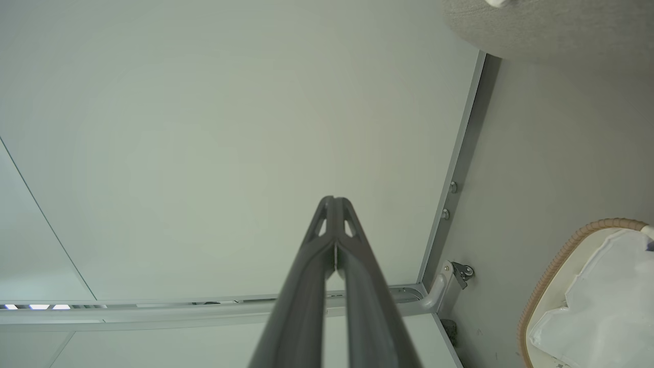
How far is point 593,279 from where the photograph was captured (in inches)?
12.87

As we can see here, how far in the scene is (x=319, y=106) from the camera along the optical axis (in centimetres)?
61.3

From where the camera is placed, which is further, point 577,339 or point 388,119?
point 388,119

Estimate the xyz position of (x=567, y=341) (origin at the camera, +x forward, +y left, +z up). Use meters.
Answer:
(0.358, -0.369, -0.240)

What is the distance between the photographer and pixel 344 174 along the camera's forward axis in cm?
70.4

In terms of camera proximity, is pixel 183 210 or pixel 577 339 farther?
pixel 183 210

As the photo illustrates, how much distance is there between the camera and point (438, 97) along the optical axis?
620 mm

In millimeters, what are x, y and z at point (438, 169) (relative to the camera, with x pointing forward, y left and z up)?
(719, -324, 39)

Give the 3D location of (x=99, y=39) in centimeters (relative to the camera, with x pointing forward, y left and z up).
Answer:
(50.4, 48.1, 30.7)

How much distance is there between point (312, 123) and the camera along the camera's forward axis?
0.631 meters

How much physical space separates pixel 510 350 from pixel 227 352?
742 millimetres

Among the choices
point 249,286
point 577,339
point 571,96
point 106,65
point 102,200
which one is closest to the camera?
point 577,339

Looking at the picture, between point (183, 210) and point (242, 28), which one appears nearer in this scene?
point (242, 28)

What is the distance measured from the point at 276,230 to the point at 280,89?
415 millimetres

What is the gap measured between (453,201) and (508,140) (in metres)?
0.282

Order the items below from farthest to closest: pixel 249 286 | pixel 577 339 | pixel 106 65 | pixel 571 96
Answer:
pixel 249 286 > pixel 106 65 > pixel 571 96 > pixel 577 339

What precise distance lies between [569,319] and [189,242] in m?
0.887

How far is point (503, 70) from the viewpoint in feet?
1.971

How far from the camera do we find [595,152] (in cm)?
40.2

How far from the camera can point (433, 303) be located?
0.781 metres

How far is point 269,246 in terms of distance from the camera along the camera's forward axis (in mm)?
800

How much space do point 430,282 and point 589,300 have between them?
64.5 centimetres

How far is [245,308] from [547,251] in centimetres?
82.4
